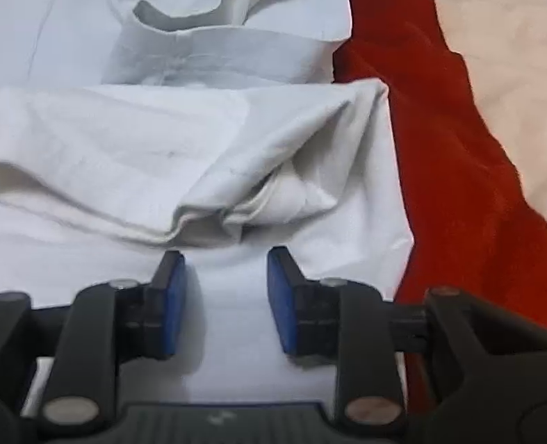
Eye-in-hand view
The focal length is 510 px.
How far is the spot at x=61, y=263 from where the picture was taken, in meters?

Approximately 0.152 meters.

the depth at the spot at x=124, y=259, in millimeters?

It's about 151 millimeters away.

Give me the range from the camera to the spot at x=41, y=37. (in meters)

0.232 meters or so.

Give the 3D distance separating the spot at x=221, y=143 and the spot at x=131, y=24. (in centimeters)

It comes to 7.2 centimeters.

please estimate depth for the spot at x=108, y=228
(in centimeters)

The camera is 15.8 centimeters from the spot at x=108, y=228.

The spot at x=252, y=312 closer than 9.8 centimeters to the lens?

No.

